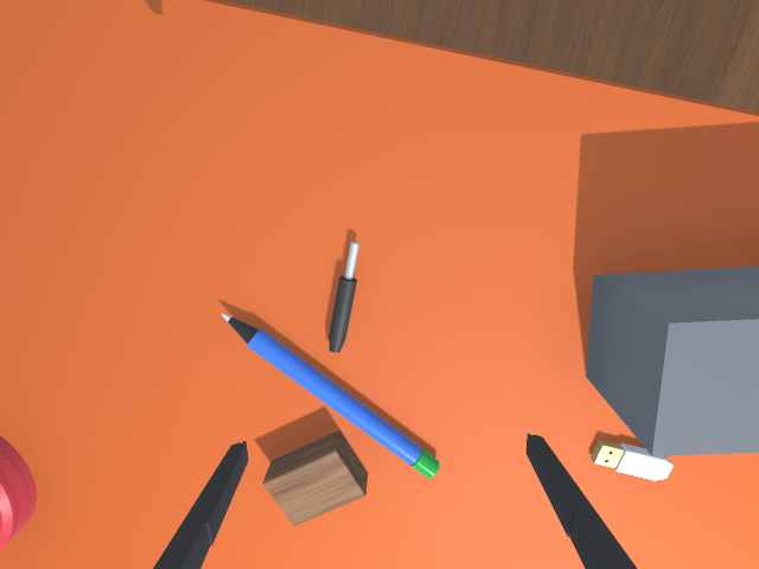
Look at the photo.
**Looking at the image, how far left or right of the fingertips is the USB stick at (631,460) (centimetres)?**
Right by 12.9 centimetres

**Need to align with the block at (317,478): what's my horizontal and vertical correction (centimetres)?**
Left by 3.4 centimetres, down by 9.0 centimetres

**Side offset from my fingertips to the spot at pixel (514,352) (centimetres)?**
Right by 6.6 centimetres

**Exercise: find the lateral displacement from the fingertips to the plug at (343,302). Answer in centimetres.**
Left by 1.9 centimetres

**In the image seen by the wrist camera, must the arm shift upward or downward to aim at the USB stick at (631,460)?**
Down

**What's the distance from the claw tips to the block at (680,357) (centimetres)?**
About 11.4 centimetres

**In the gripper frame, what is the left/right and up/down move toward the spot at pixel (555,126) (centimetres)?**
Right by 7.5 centimetres, up by 8.2 centimetres

